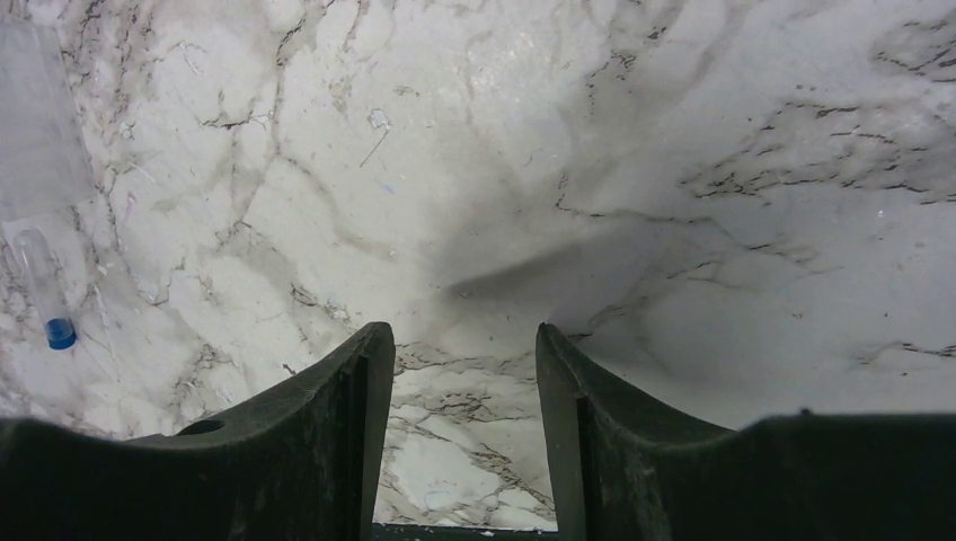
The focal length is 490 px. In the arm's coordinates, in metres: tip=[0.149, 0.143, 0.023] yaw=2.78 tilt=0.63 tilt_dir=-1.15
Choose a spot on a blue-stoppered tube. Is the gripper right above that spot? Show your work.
Blue-stoppered tube: at (31, 248)
Going straight down, the gripper lands at: (482, 316)
Gap right in the picture ≈ -0.298 m
Gap up in the picture ≈ -0.025 m, ignoring height (the point only appears above the landing spot because of the viewpoint)
Picture right, in the arm's axes = (cos(yaw), sin(yaw)) = (cos(2.78), sin(2.78)) = (-0.935, 0.354)
Picture up, in the arm's axes = (-sin(yaw), cos(yaw)) = (-0.354, -0.935)
Move = gap right × picture right + gap up × picture up = -0.298 × (-0.935, 0.354) + (-0.025) × (-0.354, -0.935) = (0.287, -0.082) m
Target = tip + move = (0.149, 0.143) + (0.287, -0.082) = (0.436, 0.061) m
Distance to move = √(0.287² + (-0.082)²) = 0.298 m
Lined up (within 0.02 m)? 0.298 ≥ 0.02, so no
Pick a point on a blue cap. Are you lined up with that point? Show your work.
Blue cap: at (61, 335)
Going straight down, the gripper lands at: (482, 316)
Gap right in the picture ≈ -0.294 m
Gap up in the picture ≈ -0.081 m
Picture right, in the arm's axes = (cos(yaw), sin(yaw)) = (cos(2.78), sin(2.78)) = (-0.935, 0.354)
Picture up, in the arm's axes = (-sin(yaw), cos(yaw)) = (-0.354, -0.935)
Move = gap right × picture right + gap up × picture up = -0.294 × (-0.935, 0.354) + (-0.081) × (-0.354, -0.935) = (0.304, -0.028) m
Target = tip + move = (0.149, 0.143) + (0.304, -0.028) = (0.453, 0.115) m
Distance to move = √(0.304² + (-0.028)²) = 0.305 m
Lined up (within 0.02 m)? 0.305 ≥ 0.02, so no
